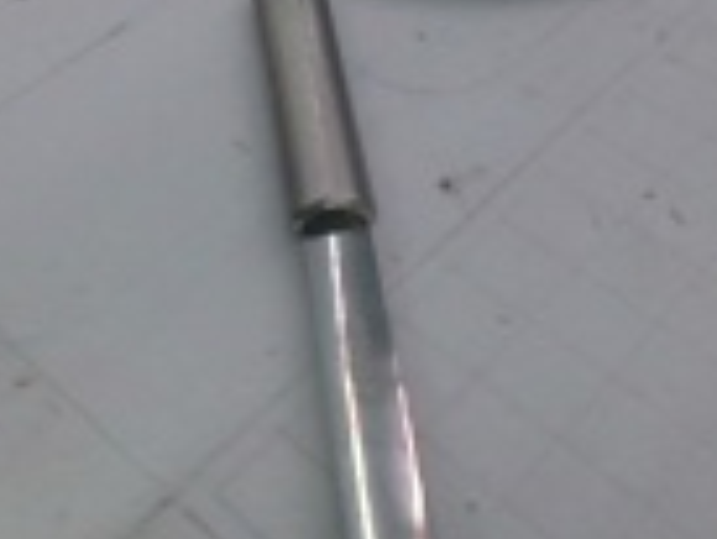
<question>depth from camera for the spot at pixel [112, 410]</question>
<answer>26.6 cm</answer>
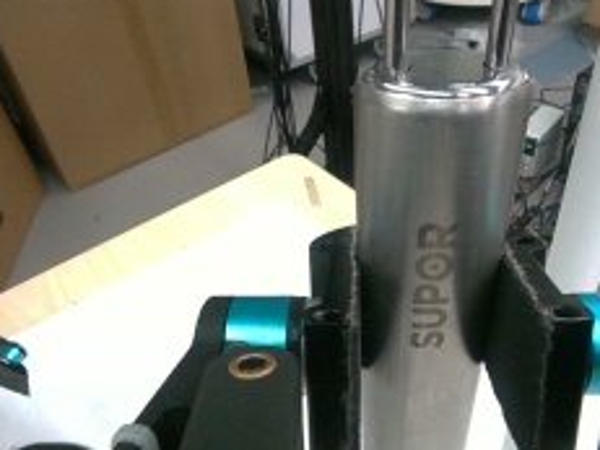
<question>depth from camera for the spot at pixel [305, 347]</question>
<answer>7.8 cm</answer>
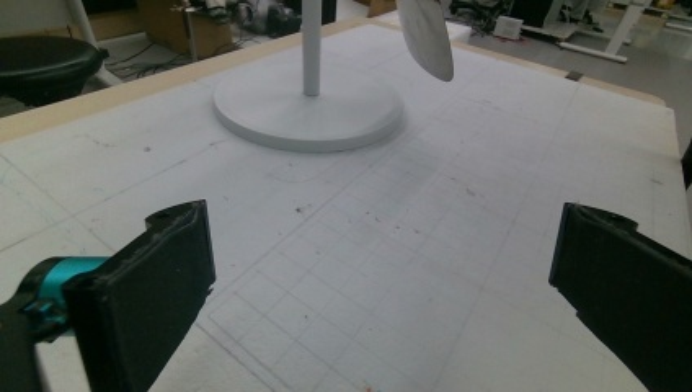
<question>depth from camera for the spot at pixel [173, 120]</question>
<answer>35.4 cm</answer>
